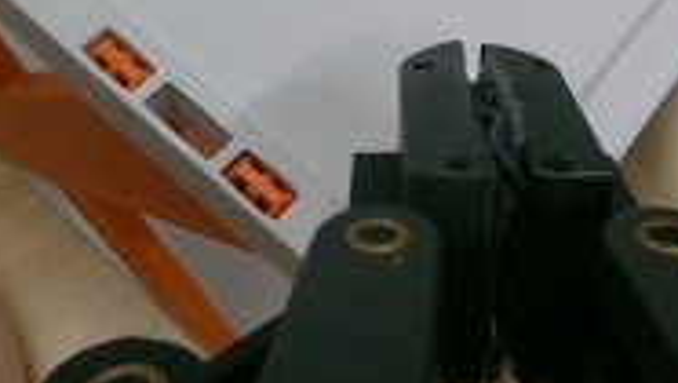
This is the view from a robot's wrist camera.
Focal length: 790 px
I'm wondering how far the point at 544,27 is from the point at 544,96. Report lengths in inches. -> They're about 1.6 in apart.
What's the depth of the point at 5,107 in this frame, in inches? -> Approximately 7.4 in.
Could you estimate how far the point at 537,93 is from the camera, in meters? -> The camera is 0.089 m from the point at 537,93.
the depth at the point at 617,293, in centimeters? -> Roughly 6.9 cm from the viewpoint.
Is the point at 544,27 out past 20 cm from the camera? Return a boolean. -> False
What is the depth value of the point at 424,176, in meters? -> 0.077 m.
